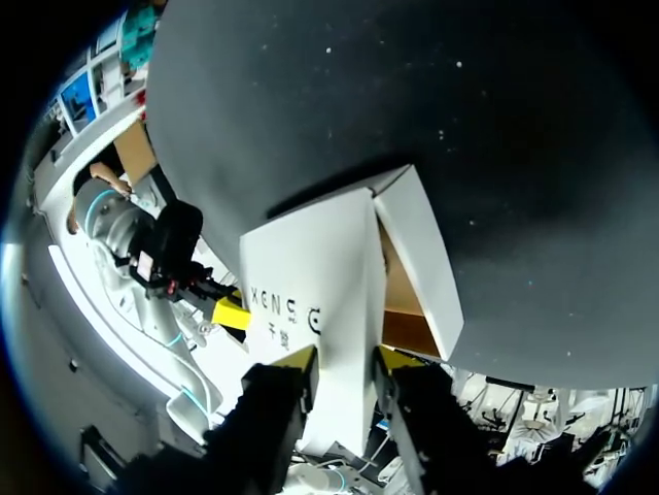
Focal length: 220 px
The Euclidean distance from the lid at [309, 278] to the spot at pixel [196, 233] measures 18.8cm.
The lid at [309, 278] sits 13.3cm from the camera.
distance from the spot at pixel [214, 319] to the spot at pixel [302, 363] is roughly 16.3cm
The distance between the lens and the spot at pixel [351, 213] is 10.2cm.
